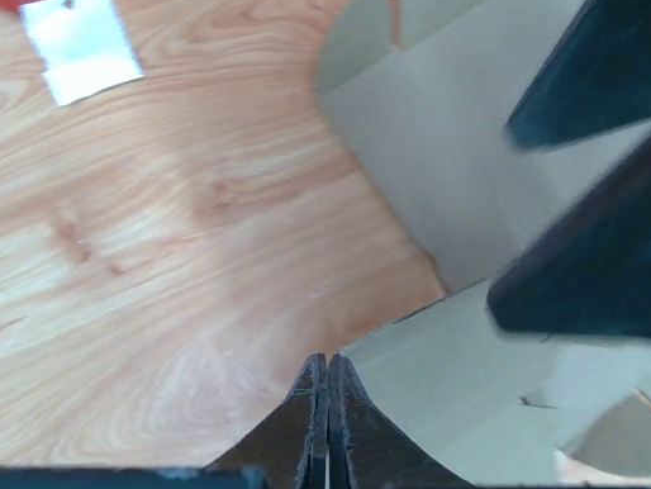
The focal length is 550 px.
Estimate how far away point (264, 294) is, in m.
0.32
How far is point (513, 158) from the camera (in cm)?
33.7
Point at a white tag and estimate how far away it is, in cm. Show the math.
Location: (72, 22)
Edge pixels: (41, 56), (122, 25)
Apparent span = √((122 − 41)² + (56 − 25)²) = 87 px
Physical span ≈ 5.1 cm
Depth = focal length × physical span / apparent span = 550 × 5.1 / 87 = 32.2 cm
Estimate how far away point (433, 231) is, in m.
0.33
